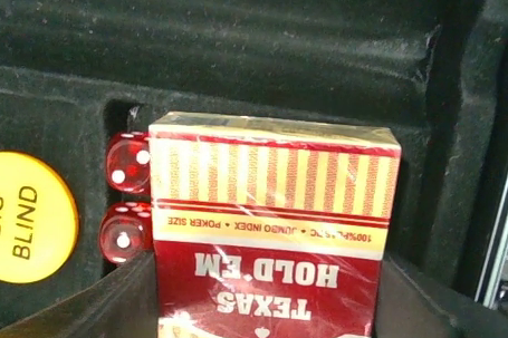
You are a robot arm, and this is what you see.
the yellow-orange BIG BLIND disc near <10, 204> left-right relation to gripper: left
range to the yellow-orange BIG BLIND disc near <10, 204>: 173 mm
